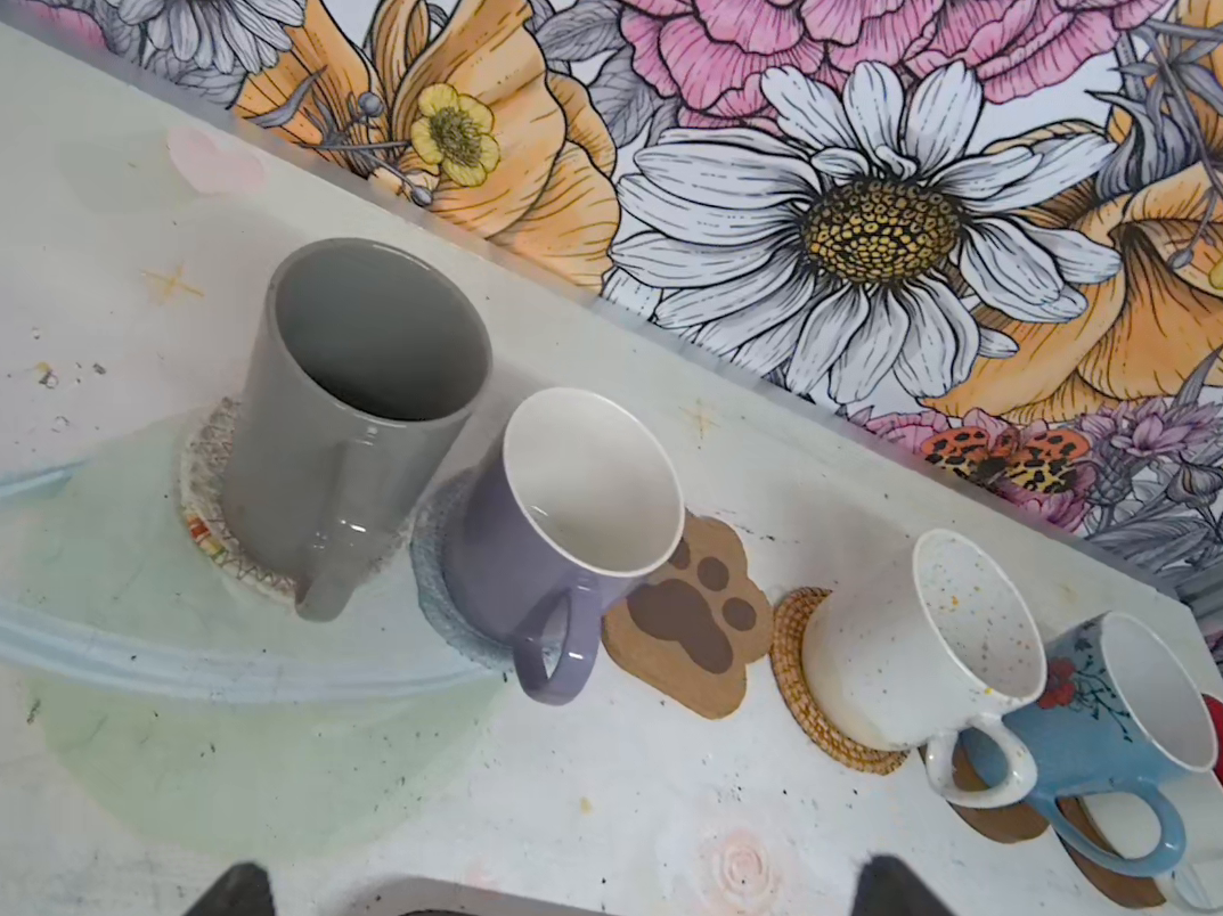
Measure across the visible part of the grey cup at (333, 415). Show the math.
Actual span ≈ 13.7 cm
Edges: (252, 567), (418, 257)
Apparent span = √((418 − 252)² + (567 − 257)²) = 352 px
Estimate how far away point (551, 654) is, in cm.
31.6
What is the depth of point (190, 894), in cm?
26.2
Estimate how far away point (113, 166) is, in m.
0.41
